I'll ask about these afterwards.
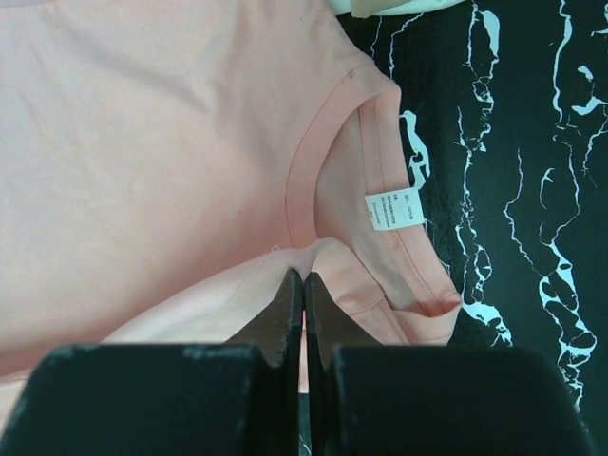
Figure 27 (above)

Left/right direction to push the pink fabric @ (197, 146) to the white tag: right.
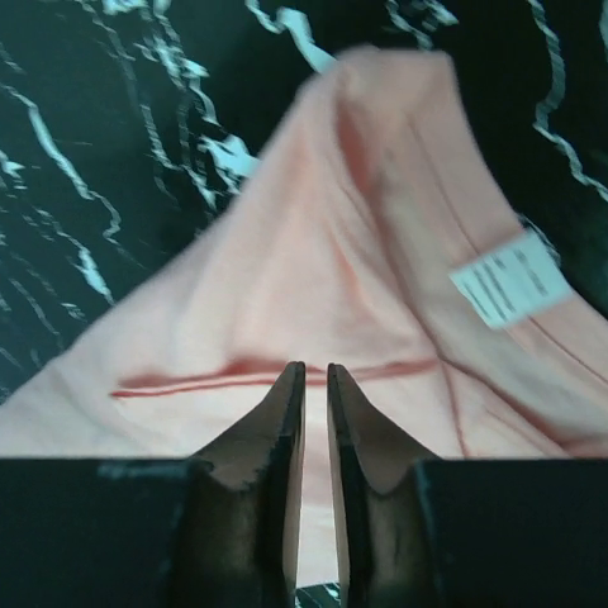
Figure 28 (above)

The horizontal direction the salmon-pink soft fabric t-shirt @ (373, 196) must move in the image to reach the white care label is right.
